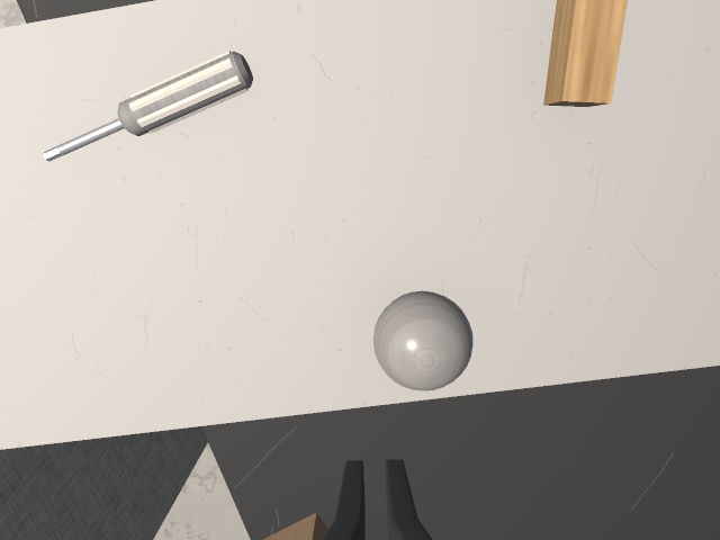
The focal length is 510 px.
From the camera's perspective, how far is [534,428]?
13.20 inches

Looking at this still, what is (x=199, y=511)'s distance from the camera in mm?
1116

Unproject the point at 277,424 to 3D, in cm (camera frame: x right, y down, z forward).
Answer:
(-5.6, 10.4, 34.1)

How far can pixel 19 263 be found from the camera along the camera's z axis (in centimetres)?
31.9

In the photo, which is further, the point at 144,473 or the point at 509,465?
the point at 144,473

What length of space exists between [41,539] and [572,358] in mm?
645

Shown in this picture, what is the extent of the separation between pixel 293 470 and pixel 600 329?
223 millimetres

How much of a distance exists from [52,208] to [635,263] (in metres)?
0.355

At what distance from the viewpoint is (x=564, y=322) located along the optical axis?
0.316 meters

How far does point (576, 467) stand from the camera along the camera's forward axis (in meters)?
0.341

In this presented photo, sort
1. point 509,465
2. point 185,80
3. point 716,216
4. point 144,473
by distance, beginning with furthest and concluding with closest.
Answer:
point 144,473, point 509,465, point 716,216, point 185,80

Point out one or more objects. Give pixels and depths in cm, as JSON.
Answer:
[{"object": "block", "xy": [584, 52], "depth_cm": 25.0}, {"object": "screwdriver", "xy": [171, 100], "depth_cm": 27.2}, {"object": "ball", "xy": [423, 341], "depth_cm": 26.4}]

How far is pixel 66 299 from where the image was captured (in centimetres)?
32.4

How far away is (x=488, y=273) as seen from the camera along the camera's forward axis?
0.310 metres

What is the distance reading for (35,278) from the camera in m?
0.321

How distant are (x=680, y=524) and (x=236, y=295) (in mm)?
339

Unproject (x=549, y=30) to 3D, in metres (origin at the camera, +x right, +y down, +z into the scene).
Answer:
(0.103, -0.130, 0.276)
